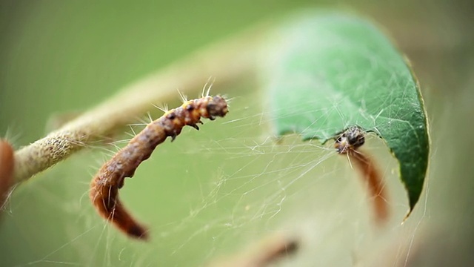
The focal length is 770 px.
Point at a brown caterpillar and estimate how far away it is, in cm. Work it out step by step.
Location: (141, 153)
Endpoints: (98, 213), (215, 96)
Size in the image = sqrt((215 - 98)**2 + (213 - 96)**2) = 165 px
Physical size ~ 1.6 cm
Distance = focal length * physical size / size in the image = 770 * 1.6 / 165 = 7.5 cm
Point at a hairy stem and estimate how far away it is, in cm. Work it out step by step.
Location: (141, 100)
Endpoints: (14, 169), (265, 27)
Size in the image = sqrt((265 - 14)**2 + (169 - 27)**2) = 288 px
Physical size ~ 3.5 cm
Distance = focal length * physical size / size in the image = 770 * 3.5 / 288 = 9.4 cm
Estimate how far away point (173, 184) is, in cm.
10.5
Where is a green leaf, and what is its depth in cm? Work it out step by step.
Location: (347, 88)
Endpoints: (278, 32), (427, 152)
Size in the image = sqrt((427 - 278)**2 + (152 - 32)**2) = 191 px
Physical size ~ 2.1 cm
Distance = focal length * physical size / size in the image = 770 * 2.1 / 191 = 8.5 cm
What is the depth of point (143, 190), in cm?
10.6
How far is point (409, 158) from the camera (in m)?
0.07
